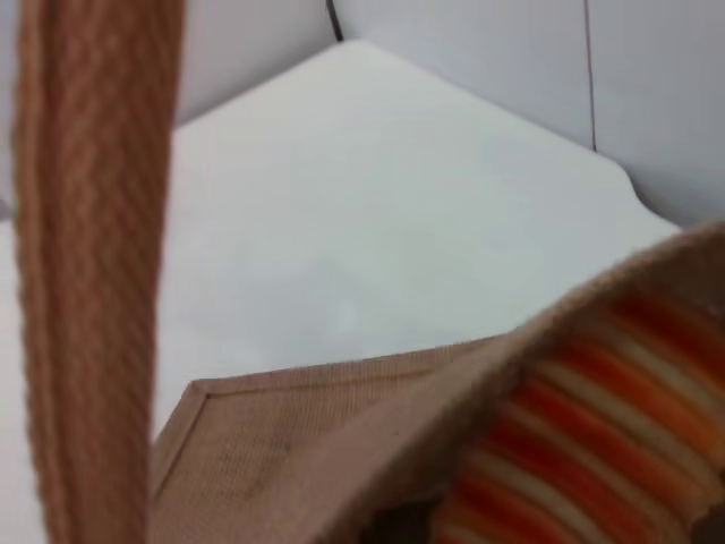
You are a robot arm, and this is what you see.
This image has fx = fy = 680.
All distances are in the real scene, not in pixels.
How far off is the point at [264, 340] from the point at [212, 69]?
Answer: ~41.3 cm
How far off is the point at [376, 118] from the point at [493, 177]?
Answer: ~16.3 cm
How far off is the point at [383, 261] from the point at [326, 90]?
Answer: ~29.8 cm
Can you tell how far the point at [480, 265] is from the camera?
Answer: 45.1 cm from the camera.
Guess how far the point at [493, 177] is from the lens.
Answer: Estimated at 52.1 cm.
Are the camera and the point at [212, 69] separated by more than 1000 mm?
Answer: no
